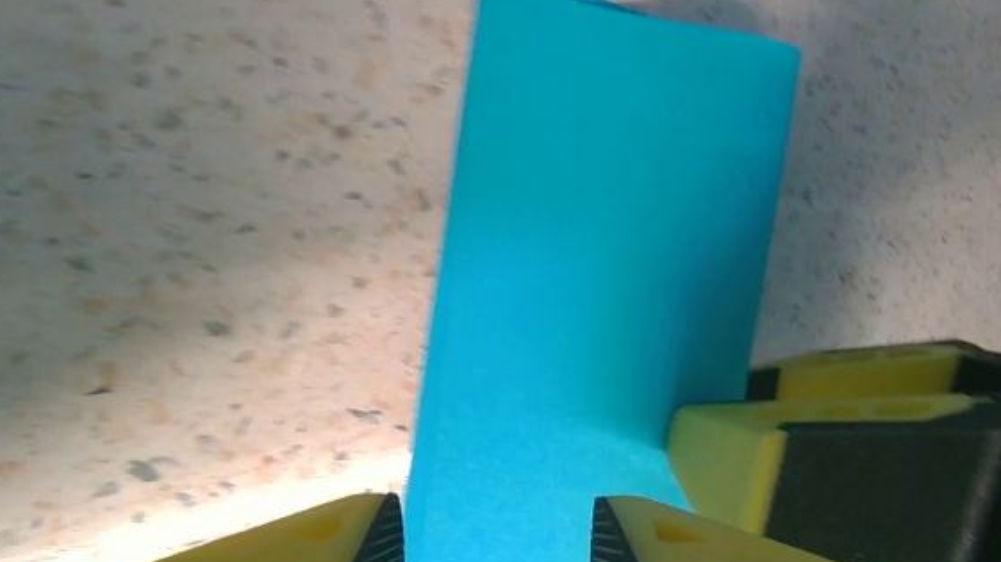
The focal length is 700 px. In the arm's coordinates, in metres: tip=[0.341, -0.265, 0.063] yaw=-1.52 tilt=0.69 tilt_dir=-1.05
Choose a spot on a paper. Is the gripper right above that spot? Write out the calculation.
Paper: pixel (612, 204)
Going straight down, the gripper lands at: (340, 411)
Offset right in the picture ≈ 0.066 m
Offset up in the picture ≈ 0.037 m
Picture right, in the arm's axes = (cos(yaw), sin(yaw)) = (cos(-1.52), sin(-1.52)) = (0.051, -0.999)
Picture up, in the arm's axes = (-sin(yaw), cos(yaw)) = (0.999, 0.051)
Move = offset right · picture right + offset up · picture up = 0.066 · (0.051, -0.999) + 0.037 · (0.999, 0.051) = (0.040, -0.064) m
New position = tip + move = (0.341, -0.265) + (0.040, -0.064) = (0.381, -0.329) m
Distance to move = √(0.040² + (-0.064)²) = 0.075 m
Lined up (within 0.02 m)? 0.075 ≥ 0.02, so no
